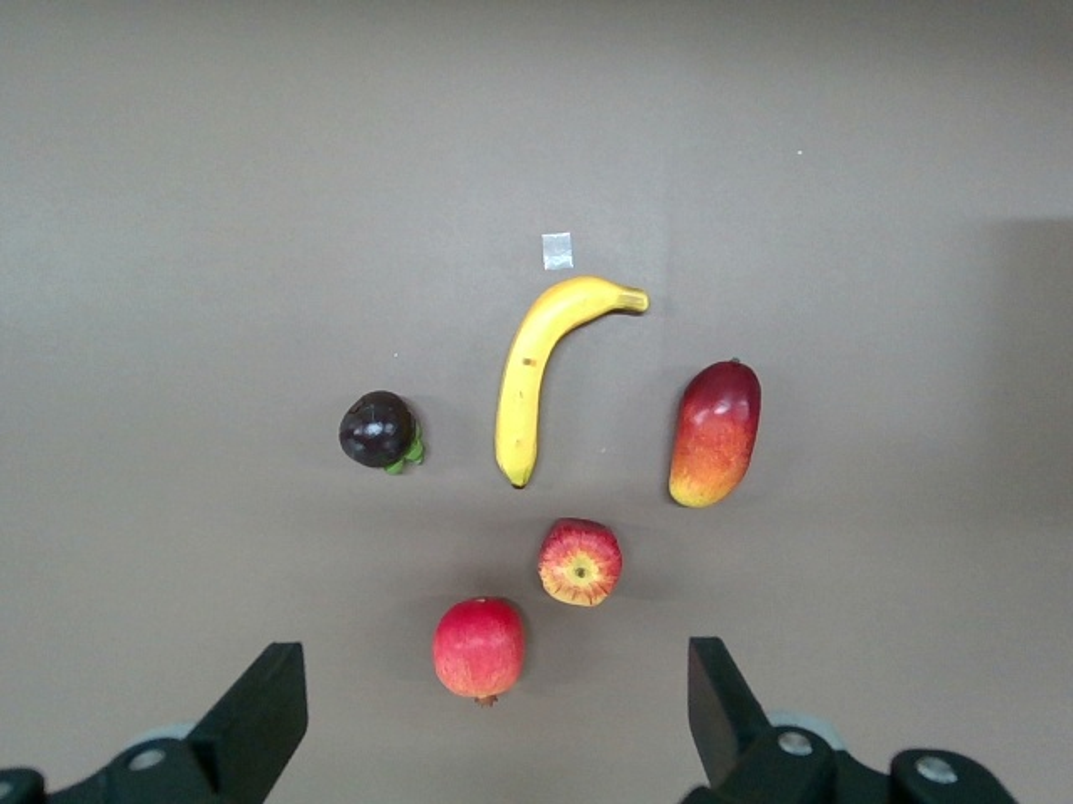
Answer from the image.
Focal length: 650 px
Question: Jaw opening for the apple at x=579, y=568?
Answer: Roughly 6.4 centimeters

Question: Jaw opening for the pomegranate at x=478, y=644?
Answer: Roughly 7.3 centimeters

